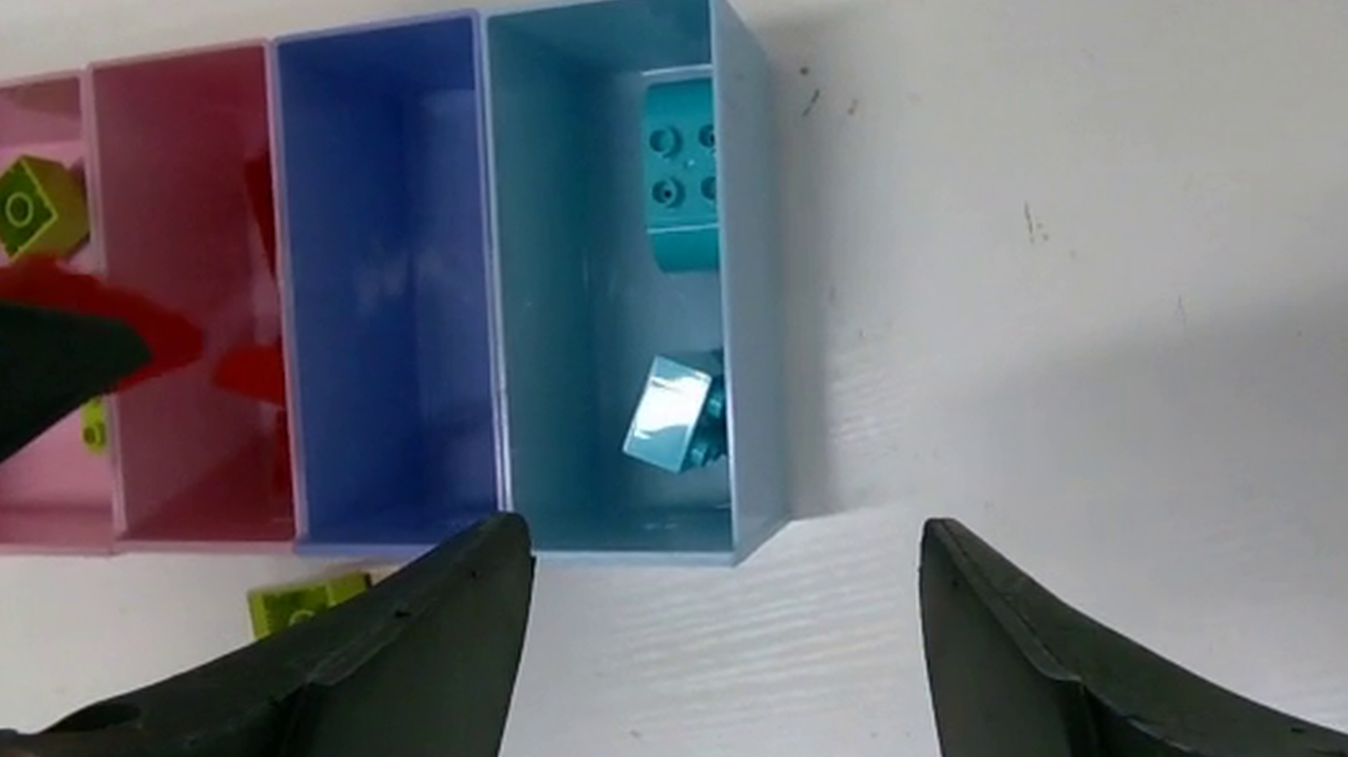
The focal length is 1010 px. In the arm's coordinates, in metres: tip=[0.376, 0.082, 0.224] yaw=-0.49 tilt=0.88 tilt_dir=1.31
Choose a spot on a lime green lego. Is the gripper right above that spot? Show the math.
Lime green lego: pixel (32, 206)
Going straight down, the gripper lands at: (910, 455)
Error right in the image ~ -0.346 m
Error up in the image ~ 0.096 m
Image right, in the arm's axes = (cos(yaw), sin(yaw)) = (cos(-0.49), sin(-0.49)) = (0.882, -0.471)
Image up, in the arm's axes = (-sin(yaw), cos(yaw)) = (0.471, 0.882)
Move = error right * image right + error up * image up = -0.346 * (0.882, -0.471) + 0.096 * (0.471, 0.882) = (-0.260, 0.248) m
Goal = tip + move = (0.376, 0.082) + (-0.260, 0.248) = (0.116, 0.330) m
Length of the move = sqrt((-0.260)**2 + 0.248**2) = 0.359 m
Lined up (within 0.02 m)? 0.359 >= 0.02, so no
